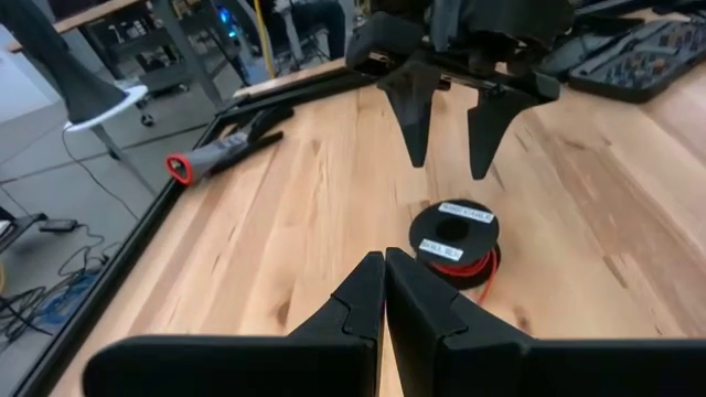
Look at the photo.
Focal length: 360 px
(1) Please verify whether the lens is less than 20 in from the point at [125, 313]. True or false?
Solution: true
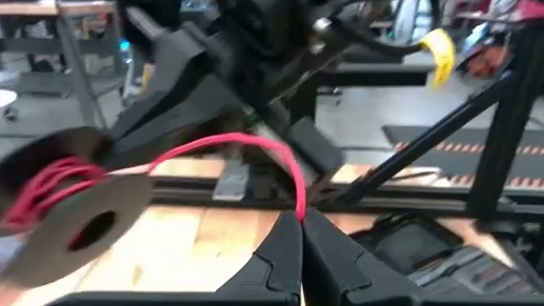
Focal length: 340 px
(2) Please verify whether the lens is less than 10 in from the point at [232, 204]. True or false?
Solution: false
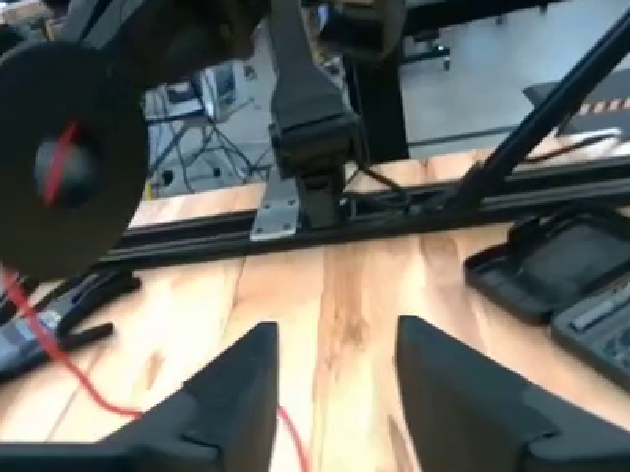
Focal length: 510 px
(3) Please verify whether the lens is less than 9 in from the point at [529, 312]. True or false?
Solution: false
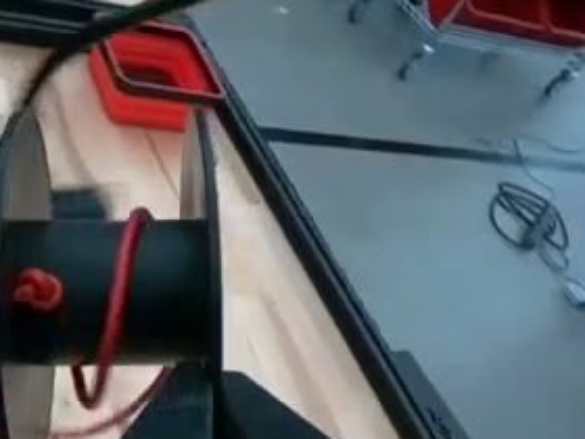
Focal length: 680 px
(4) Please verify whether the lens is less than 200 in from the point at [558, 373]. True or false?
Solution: true
